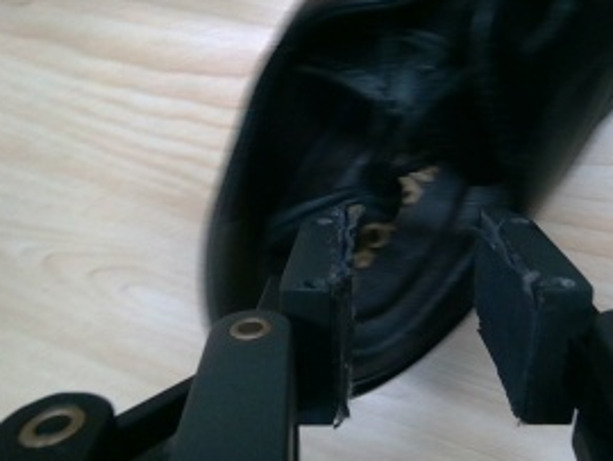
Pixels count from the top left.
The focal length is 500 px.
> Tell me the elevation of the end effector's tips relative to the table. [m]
0.097 meters.
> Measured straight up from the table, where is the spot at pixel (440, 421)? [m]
0.000 meters.
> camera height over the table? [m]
0.206 meters.
